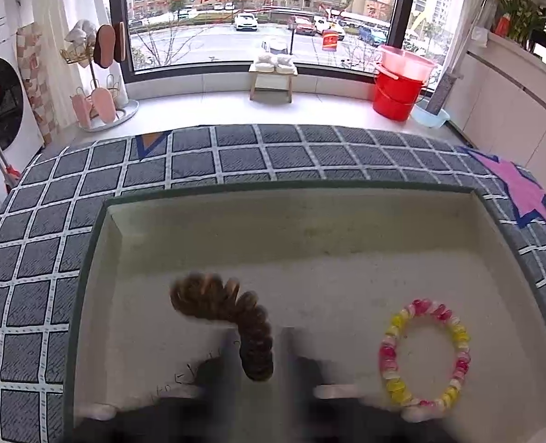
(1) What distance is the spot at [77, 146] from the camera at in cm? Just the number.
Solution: 25.7
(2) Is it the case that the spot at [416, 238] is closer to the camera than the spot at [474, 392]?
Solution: no
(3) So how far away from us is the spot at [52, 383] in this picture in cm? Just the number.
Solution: 10.6
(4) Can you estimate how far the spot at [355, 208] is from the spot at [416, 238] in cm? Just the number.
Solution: 5.7
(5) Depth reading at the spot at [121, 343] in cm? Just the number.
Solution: 12.7
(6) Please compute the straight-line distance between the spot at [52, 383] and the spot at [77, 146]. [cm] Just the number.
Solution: 25.0
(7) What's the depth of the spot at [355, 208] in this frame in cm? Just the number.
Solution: 19.1
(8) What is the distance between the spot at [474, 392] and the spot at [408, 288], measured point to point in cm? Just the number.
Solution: 8.5
